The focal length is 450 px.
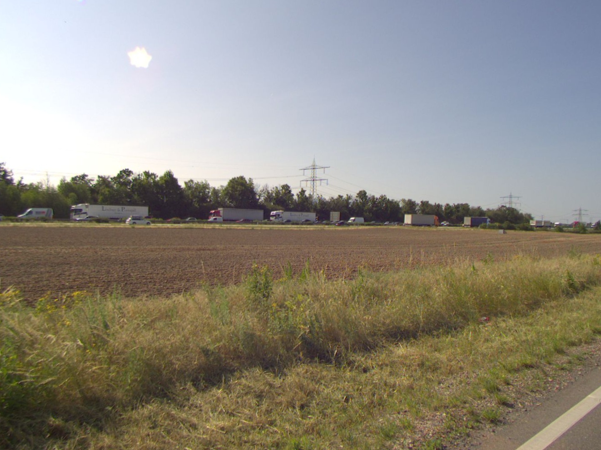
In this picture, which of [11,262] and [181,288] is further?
[11,262]

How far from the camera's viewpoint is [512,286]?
10213 mm

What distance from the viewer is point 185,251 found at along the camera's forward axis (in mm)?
22761

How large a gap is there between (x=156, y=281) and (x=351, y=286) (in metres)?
5.84

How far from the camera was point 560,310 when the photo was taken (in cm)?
874

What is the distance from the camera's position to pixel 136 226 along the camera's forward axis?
7075 centimetres

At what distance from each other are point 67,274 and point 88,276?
0.77 metres

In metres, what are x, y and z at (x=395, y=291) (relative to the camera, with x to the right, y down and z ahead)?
(1.71, 1.16, 8.25)

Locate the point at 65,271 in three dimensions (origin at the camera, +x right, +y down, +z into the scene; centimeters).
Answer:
(-689, 132, 1287)

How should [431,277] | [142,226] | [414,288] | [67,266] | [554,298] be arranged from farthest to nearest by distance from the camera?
[142,226] > [67,266] > [554,298] > [431,277] > [414,288]

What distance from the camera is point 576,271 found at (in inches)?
494

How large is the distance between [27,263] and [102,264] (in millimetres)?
2408

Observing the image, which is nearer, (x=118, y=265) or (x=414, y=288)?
(x=414, y=288)

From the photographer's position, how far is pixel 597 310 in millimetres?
8233

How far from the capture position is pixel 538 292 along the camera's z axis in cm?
1032

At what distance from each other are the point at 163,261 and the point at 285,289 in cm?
1102

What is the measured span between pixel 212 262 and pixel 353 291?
10000mm

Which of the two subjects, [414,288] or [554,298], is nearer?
[414,288]

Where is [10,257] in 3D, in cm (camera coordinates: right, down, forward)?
(-1144, 123, 1725)

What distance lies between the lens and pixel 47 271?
502 inches

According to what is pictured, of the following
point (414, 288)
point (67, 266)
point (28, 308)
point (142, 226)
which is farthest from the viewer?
point (142, 226)

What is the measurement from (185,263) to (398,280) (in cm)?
901

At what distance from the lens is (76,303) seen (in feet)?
26.5
